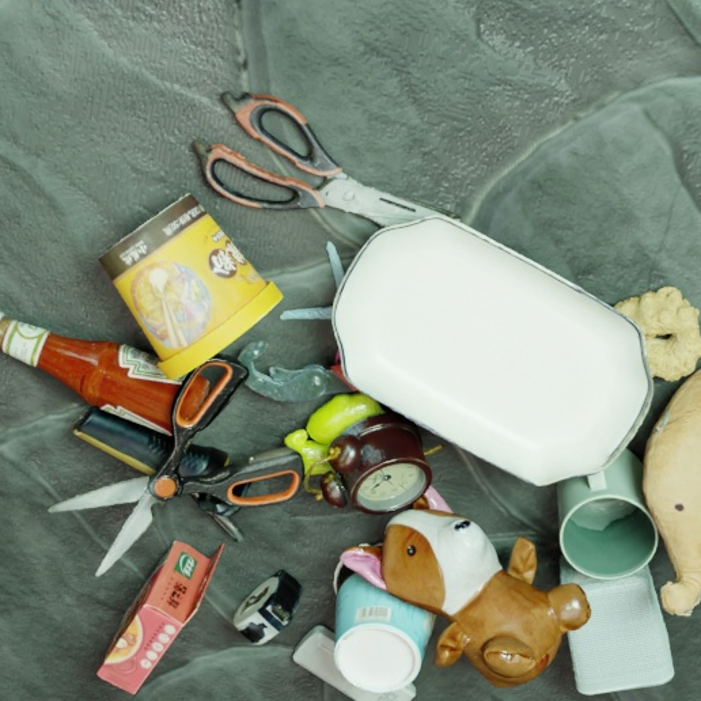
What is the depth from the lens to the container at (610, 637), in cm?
115.6
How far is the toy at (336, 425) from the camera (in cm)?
112.1
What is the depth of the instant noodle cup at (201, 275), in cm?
102.3
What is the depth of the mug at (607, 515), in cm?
108.0
